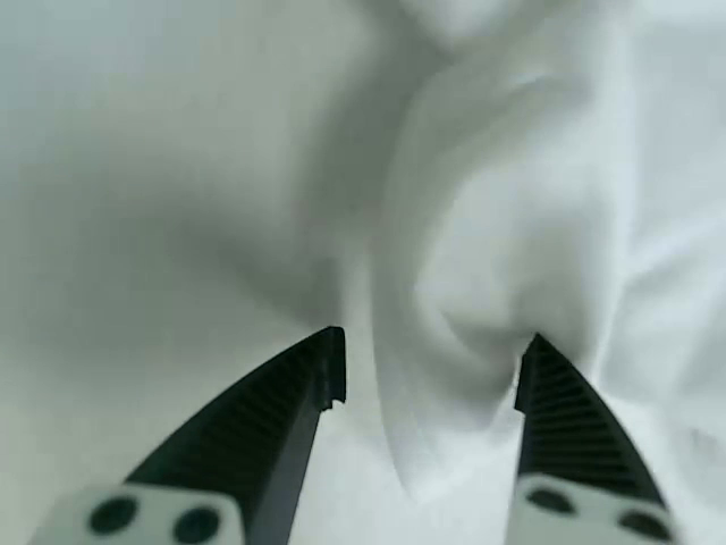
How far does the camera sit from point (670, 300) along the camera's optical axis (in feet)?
0.459

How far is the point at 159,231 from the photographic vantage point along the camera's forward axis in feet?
0.395

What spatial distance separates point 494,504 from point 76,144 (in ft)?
0.466

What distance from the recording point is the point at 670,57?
121mm

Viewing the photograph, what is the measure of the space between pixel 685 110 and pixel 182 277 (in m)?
0.130

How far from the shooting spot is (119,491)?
7.6 cm

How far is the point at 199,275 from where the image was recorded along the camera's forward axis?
0.124 m

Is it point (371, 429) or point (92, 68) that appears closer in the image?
point (92, 68)

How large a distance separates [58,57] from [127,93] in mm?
15

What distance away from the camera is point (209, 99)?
0.112m

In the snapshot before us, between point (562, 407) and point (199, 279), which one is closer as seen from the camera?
point (562, 407)

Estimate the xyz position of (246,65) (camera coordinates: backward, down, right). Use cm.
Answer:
(-11.1, -4.5, -2.7)

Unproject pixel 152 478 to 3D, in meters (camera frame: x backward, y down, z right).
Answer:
(-0.083, 0.033, -0.036)

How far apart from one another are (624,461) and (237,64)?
0.108 meters

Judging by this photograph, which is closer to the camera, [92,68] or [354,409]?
[92,68]

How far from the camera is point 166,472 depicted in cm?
8.4

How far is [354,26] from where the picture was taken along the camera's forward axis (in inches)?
4.34

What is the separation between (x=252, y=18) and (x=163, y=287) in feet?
0.212

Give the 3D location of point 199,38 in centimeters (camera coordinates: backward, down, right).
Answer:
(-10.9, -5.0, -3.7)

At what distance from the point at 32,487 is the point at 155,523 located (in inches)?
3.62

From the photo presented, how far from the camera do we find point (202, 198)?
119 mm
